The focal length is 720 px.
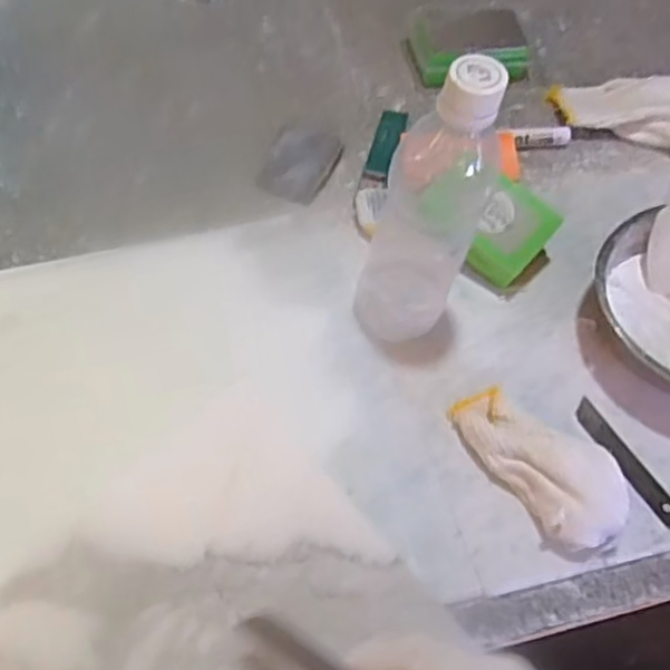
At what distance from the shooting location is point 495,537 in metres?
0.478

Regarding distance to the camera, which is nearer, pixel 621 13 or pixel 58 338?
pixel 58 338

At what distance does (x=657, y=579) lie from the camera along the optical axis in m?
0.486

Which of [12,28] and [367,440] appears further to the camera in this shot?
[12,28]

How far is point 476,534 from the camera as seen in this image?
0.478 metres

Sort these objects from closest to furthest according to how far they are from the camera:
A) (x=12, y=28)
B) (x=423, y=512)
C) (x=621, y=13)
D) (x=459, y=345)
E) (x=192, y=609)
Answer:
(x=192, y=609)
(x=423, y=512)
(x=459, y=345)
(x=12, y=28)
(x=621, y=13)

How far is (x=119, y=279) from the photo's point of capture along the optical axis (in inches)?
21.29

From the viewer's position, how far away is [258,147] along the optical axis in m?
0.641

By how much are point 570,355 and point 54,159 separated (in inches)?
17.71

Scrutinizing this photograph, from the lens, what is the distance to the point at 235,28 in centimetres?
72.9

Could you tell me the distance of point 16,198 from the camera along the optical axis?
0.590 meters

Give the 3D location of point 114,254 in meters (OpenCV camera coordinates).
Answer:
(-0.174, -0.062, 0.560)

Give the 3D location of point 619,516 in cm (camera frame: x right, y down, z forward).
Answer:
(17.8, 11.7, 47.4)

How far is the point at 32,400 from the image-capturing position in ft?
1.559

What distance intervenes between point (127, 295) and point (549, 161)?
38.7cm

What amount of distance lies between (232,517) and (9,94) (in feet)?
1.529

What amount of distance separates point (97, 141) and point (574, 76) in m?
0.442

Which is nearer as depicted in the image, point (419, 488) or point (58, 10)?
point (419, 488)

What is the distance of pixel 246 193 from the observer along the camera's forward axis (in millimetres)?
609

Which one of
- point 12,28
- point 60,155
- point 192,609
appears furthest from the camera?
point 12,28

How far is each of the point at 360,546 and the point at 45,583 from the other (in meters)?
0.187

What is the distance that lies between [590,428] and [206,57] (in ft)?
1.548

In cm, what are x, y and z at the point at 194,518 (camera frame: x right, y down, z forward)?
(-8.3, 10.9, 41.0)
